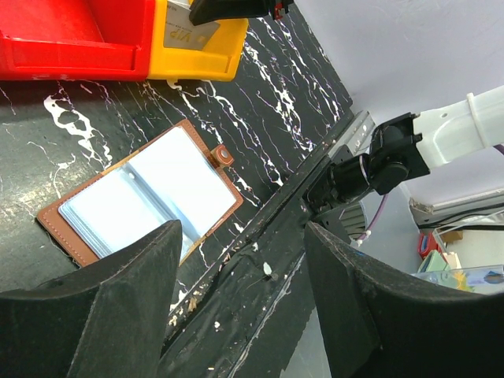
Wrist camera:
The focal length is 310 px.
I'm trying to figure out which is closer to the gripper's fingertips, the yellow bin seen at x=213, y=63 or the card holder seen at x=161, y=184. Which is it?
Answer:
the card holder
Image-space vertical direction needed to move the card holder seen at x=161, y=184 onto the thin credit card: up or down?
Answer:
up
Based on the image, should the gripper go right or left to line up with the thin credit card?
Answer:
left
